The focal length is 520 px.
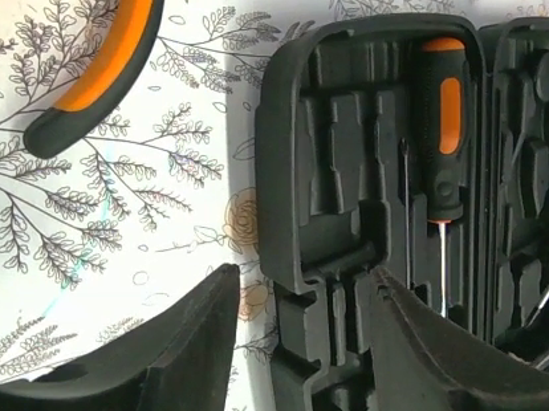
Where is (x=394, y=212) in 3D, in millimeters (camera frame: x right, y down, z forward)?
(60, 4, 253)

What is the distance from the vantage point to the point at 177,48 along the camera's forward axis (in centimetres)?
19.7

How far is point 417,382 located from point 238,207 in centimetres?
15.4

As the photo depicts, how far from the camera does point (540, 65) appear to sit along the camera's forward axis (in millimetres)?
342

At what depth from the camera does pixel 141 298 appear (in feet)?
0.667

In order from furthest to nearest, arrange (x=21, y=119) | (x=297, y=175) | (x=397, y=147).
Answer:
(x=397, y=147), (x=297, y=175), (x=21, y=119)

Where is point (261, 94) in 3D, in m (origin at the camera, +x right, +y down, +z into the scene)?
(-0.005, -0.044, 0.209)

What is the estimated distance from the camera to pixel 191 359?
0.092m

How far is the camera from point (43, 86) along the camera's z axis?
17.1 centimetres

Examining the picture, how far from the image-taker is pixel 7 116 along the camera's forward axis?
0.166m

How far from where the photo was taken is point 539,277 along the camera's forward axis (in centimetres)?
37.4

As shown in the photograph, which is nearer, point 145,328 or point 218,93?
point 145,328

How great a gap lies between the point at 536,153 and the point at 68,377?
1.180ft

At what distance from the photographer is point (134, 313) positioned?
203 millimetres

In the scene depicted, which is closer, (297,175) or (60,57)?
(60,57)

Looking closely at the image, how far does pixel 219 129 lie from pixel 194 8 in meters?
0.047

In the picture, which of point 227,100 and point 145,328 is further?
point 227,100

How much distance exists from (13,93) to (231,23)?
3.40 inches

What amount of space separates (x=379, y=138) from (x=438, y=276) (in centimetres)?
10.0

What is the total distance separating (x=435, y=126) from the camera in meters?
0.260

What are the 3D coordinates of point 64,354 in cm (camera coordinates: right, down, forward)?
(-7.4, 5.3, 18.8)

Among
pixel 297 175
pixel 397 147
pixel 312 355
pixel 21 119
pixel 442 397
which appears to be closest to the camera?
pixel 442 397

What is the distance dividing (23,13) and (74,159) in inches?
1.87
